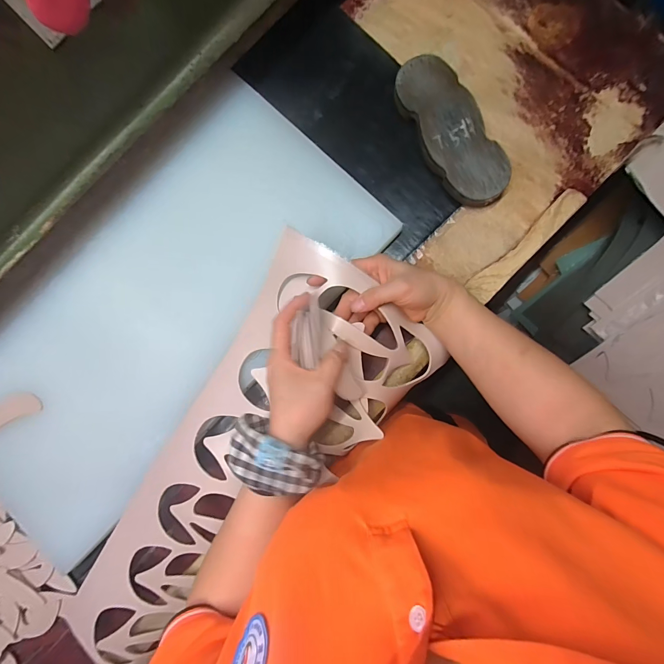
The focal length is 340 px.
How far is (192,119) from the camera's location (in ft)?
1.334

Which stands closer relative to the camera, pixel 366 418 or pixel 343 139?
pixel 366 418

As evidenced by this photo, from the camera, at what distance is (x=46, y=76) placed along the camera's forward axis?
297 millimetres

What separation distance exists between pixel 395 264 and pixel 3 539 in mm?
593

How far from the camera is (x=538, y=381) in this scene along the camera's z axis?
32.7 centimetres

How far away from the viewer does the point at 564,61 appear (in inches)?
17.09

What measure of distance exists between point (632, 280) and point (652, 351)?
0.100m

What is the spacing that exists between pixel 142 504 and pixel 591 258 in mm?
722

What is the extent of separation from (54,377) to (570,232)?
817 millimetres

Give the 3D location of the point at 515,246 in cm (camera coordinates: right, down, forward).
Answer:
(23.0, -10.6, 42.7)

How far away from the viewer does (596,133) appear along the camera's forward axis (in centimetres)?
42.8

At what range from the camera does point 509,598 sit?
0.611 ft

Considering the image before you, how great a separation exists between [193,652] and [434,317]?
357 millimetres

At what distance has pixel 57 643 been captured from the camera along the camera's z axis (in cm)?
43.0

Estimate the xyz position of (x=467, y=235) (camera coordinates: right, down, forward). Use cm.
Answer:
(17.2, -12.3, 43.4)

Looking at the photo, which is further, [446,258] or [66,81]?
[446,258]

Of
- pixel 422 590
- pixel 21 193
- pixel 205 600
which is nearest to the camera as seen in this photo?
pixel 422 590

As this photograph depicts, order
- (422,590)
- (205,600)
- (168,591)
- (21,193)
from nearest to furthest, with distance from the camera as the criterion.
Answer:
(422,590)
(205,600)
(21,193)
(168,591)

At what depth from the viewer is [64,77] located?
307 millimetres

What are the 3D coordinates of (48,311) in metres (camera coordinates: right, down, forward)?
(-0.358, -0.026, 0.432)

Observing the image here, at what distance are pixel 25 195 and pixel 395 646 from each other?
1.650 ft

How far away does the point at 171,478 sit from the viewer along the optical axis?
400 millimetres
